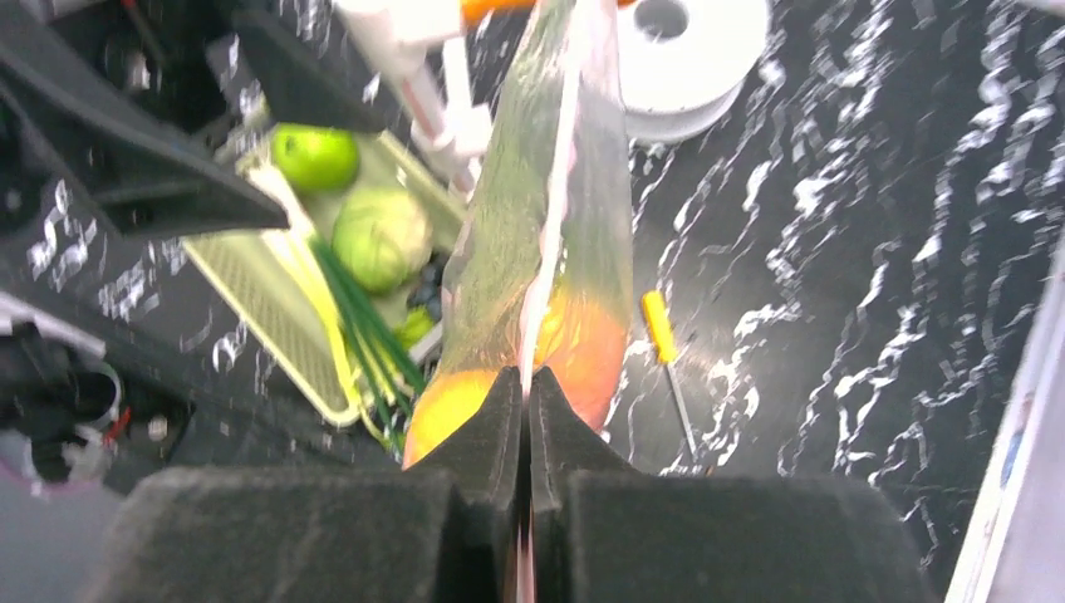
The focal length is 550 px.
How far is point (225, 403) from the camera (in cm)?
56.3
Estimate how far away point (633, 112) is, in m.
0.569
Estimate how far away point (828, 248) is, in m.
0.539
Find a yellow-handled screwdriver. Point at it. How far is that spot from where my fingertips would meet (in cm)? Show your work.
Where the fingertips would meet: pixel (504, 371), depth ≈ 14.9 cm
Yellow-handled screwdriver: pixel (656, 317), depth ≈ 52.7 cm
Forward = object depth - fingertip depth = 52.7 - 14.9 = 37.8 cm
Right of the fingertips ≈ 12.6 cm
Down from the fingertips ≈ -0.8 cm
Total distance = sqrt(forward^2 + right^2 + down^2) = sqrt(37.8^2 + 12.6^2 + (-0.8)^2) = 39.9 cm
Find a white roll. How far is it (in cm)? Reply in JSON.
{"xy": [690, 40], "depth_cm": 51.8}
